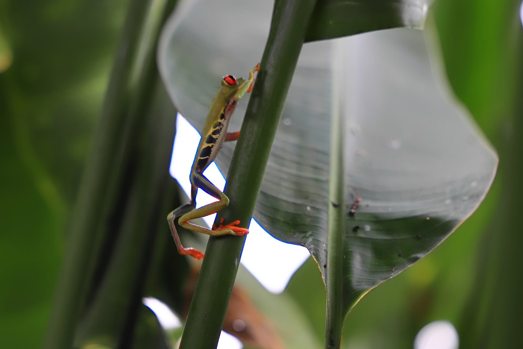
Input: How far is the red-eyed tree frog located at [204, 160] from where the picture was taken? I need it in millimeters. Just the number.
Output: 240
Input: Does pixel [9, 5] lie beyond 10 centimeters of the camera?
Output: yep
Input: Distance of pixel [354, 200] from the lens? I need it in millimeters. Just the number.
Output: 208
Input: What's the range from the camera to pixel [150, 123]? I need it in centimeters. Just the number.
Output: 27.0
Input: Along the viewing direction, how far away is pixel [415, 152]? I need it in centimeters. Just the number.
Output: 24.3
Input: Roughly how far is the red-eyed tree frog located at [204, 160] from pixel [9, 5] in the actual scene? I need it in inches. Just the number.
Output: 6.7
